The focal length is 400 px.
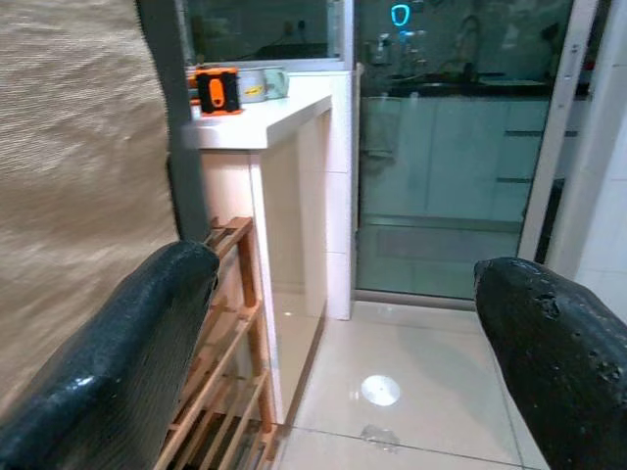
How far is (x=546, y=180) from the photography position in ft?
3.67

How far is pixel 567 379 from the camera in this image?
68 mm

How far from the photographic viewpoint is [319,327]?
122.0cm

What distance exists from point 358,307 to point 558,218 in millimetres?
688

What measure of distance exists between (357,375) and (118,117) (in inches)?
37.84

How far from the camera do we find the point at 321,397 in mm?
1063

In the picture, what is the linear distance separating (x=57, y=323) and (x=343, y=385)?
2.925ft

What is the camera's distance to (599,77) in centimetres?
96.6

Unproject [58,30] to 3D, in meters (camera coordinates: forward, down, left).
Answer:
(0.315, -0.159, 0.204)

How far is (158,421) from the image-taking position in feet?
0.24

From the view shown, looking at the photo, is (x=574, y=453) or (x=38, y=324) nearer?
(x=574, y=453)

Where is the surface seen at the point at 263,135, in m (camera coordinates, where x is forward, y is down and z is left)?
(0.635, -0.152, 0.082)

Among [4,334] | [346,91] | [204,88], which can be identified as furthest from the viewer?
[346,91]

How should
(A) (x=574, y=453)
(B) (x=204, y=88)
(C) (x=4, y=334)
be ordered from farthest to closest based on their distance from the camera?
1. (B) (x=204, y=88)
2. (C) (x=4, y=334)
3. (A) (x=574, y=453)

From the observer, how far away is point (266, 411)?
0.86 meters

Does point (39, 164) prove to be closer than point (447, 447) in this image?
Yes

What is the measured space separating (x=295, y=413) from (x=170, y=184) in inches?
30.15

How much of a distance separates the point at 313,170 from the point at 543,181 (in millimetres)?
663

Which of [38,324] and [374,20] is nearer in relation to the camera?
[38,324]

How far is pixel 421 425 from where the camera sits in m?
0.98

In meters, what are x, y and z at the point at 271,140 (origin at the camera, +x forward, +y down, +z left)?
(0.663, -0.151, 0.071)

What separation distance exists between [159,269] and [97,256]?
1.116ft

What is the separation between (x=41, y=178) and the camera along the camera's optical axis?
30.9cm
